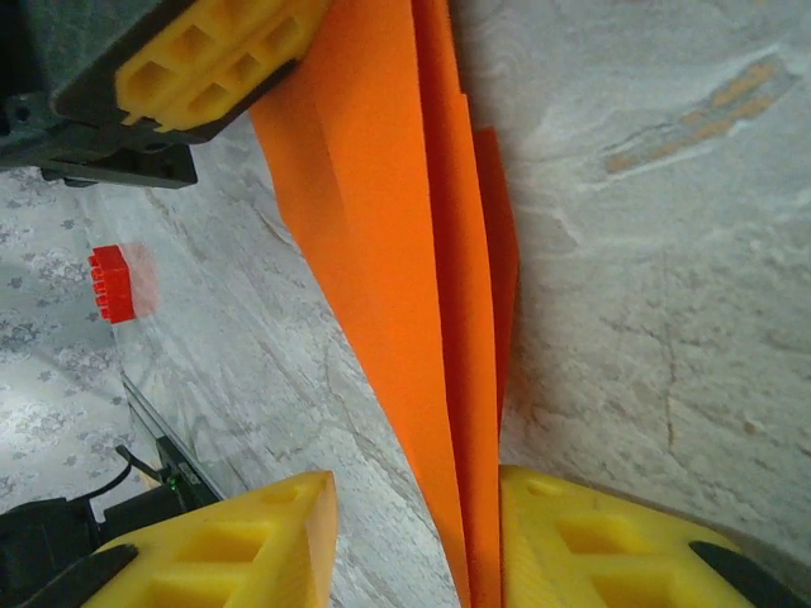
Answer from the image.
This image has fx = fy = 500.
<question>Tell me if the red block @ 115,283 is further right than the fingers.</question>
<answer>No.</answer>
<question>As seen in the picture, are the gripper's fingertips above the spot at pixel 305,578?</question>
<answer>Yes.</answer>
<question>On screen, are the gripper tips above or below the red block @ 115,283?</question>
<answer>Below.</answer>
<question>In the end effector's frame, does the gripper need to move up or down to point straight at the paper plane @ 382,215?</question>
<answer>up</answer>
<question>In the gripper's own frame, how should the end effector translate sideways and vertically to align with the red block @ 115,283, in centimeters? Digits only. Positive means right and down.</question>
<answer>-24.6, 8.9</answer>
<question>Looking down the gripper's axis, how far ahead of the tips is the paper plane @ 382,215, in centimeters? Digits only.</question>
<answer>3.6</answer>
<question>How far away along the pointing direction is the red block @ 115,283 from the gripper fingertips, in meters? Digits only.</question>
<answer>0.315</answer>
